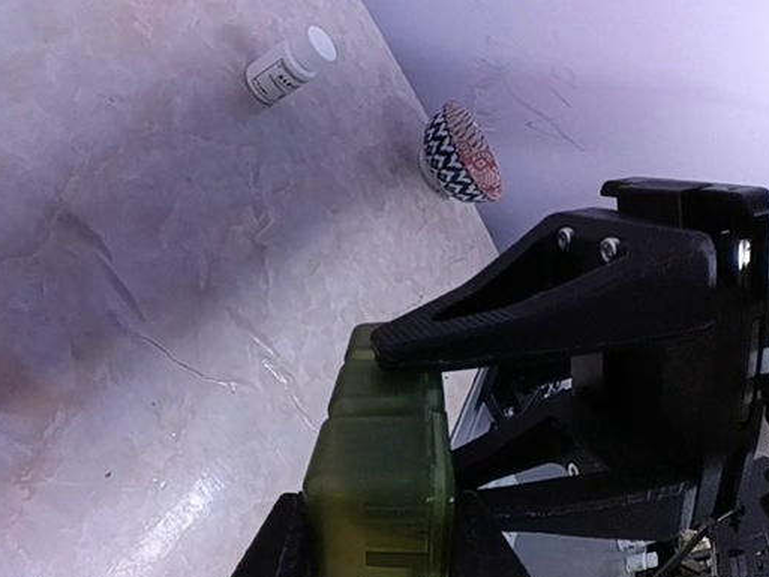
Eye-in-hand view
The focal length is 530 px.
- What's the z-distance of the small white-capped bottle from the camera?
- 332 millimetres.
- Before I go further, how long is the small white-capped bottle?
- 65 millimetres.
